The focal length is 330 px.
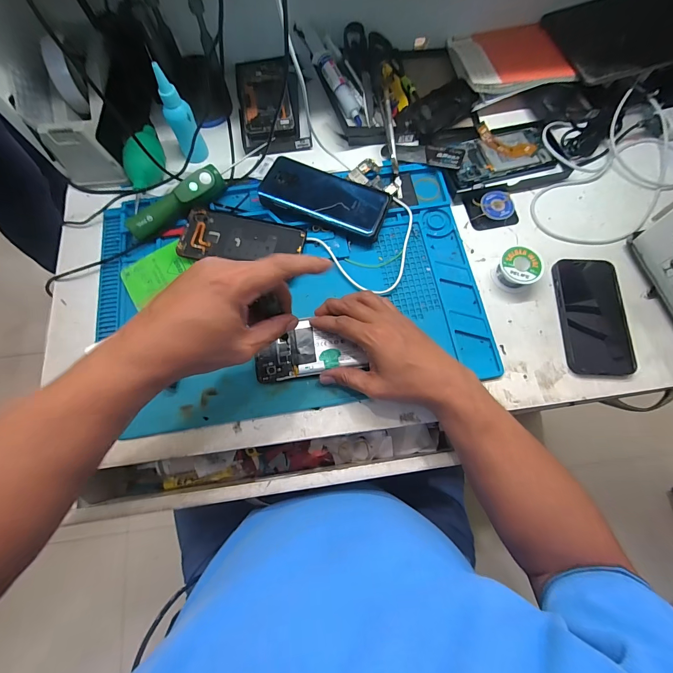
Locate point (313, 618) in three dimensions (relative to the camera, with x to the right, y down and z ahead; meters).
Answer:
(-0.016, 0.194, 0.228)

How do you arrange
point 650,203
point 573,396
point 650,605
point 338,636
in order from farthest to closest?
1. point 650,203
2. point 573,396
3. point 650,605
4. point 338,636

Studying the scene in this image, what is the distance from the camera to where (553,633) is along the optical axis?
0.697ft

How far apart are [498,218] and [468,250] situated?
6.2cm

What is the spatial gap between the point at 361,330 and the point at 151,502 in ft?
0.99

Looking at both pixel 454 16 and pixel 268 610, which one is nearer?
pixel 268 610

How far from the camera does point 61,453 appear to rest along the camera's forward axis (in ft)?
0.75

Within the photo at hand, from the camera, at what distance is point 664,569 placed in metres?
0.99

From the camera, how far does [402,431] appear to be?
44.5 centimetres

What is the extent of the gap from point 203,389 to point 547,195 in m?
0.54

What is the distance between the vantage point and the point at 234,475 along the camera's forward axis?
444 mm

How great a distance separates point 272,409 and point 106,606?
1040mm

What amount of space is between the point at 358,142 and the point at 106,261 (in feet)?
1.30

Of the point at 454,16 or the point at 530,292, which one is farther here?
the point at 454,16

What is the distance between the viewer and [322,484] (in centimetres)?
37.9

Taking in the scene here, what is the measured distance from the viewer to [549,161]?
1.594 feet

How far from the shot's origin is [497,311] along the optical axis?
424 millimetres

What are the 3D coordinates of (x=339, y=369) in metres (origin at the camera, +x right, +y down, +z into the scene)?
(0.003, 0.037, 0.373)

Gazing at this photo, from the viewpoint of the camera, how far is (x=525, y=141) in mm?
488

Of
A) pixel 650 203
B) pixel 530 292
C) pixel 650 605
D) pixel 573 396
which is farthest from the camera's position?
pixel 650 203

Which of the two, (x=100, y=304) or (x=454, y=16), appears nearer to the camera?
(x=100, y=304)

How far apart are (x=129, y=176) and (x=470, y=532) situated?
0.73 meters

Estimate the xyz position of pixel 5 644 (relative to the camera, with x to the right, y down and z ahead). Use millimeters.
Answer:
(-760, 706, 761)
